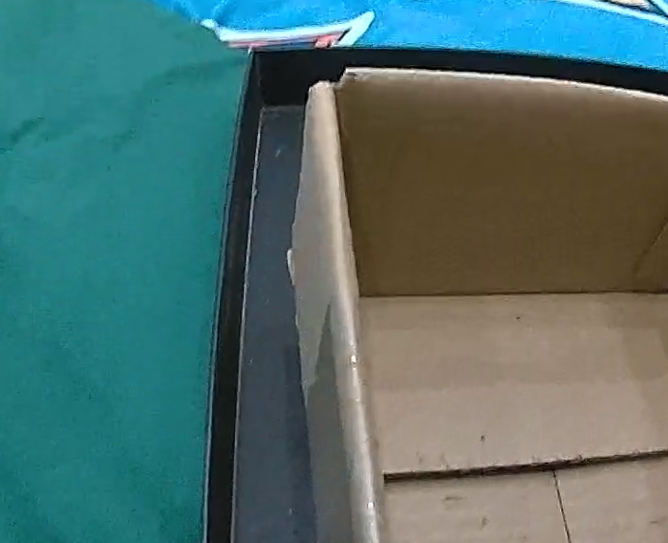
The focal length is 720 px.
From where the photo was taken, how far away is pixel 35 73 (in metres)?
0.34

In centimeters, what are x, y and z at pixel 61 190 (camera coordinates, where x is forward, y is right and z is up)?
(29.5, -11.8, 3.8)

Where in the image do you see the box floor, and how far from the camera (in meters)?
[565, 429], 0.207 meters

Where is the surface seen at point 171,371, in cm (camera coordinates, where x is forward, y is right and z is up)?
(24.1, -5.6, -3.4)

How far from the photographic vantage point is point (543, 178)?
0.657ft

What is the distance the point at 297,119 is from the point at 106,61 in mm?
113

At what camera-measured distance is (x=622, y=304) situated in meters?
0.23

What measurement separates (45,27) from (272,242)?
8.53 inches

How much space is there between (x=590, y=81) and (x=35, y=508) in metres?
0.29

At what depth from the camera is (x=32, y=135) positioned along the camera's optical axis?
317 millimetres

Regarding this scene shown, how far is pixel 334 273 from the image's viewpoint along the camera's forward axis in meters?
0.14

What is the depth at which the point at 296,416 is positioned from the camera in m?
0.23

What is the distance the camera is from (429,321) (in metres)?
0.23

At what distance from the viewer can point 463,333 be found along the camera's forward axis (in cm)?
22.6

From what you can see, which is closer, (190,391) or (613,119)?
(613,119)

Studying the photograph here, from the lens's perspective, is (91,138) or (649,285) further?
(91,138)

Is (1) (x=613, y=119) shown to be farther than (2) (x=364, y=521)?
Yes

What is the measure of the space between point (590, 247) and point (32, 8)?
13.61 inches
